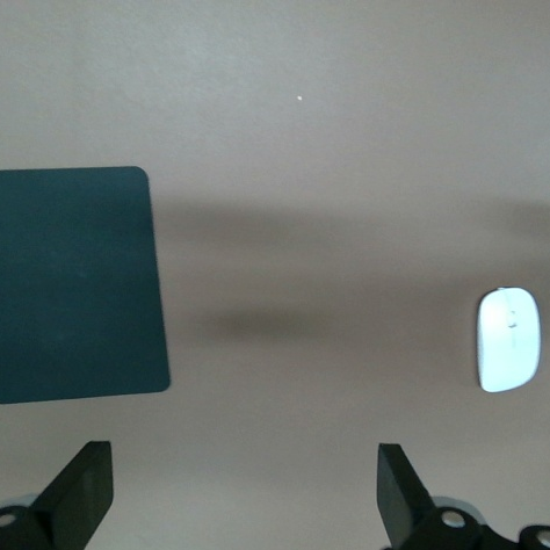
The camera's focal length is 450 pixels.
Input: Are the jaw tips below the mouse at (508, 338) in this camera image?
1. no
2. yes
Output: 2. yes
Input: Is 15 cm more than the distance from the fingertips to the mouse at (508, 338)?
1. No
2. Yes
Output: 1. No
